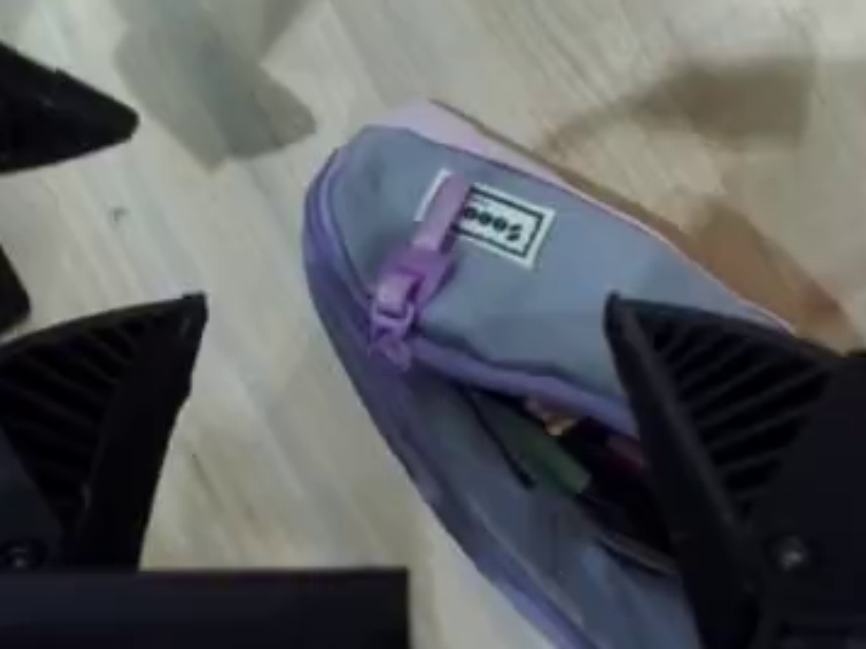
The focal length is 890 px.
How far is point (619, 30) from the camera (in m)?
0.302
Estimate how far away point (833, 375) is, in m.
0.137
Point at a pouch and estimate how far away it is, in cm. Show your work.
Location: (509, 322)
Opposite edges: (443, 521), (652, 231)
Size in pixels = sqrt((652 - 443)^2 + (521 - 231)^2) = 357 px
True size: about 10.7 cm
Depth = focal length * true size / size in pixels = 890 * 10.7 / 357 = 26.7 cm
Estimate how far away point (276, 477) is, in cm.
38.1
